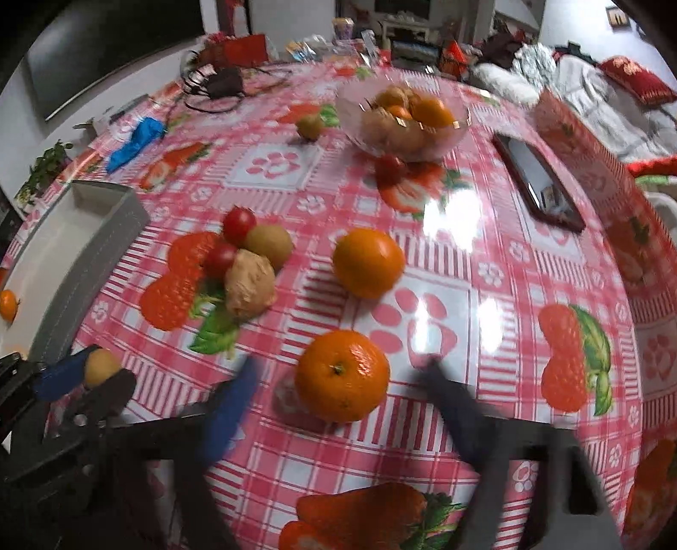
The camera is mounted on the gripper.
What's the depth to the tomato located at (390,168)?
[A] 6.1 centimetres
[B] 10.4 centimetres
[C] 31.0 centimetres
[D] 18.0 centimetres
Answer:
[D]
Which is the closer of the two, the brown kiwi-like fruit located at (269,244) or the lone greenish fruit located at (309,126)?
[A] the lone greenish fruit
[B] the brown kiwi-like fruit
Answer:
[B]
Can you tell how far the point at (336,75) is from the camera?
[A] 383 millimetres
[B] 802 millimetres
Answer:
[A]
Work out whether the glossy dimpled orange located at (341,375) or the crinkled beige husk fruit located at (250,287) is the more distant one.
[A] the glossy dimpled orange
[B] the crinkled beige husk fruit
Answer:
[B]
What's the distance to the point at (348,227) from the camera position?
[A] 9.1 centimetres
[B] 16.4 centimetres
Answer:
[B]
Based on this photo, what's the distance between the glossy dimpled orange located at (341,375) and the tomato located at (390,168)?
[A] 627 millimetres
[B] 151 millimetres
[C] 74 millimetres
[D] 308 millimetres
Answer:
[B]
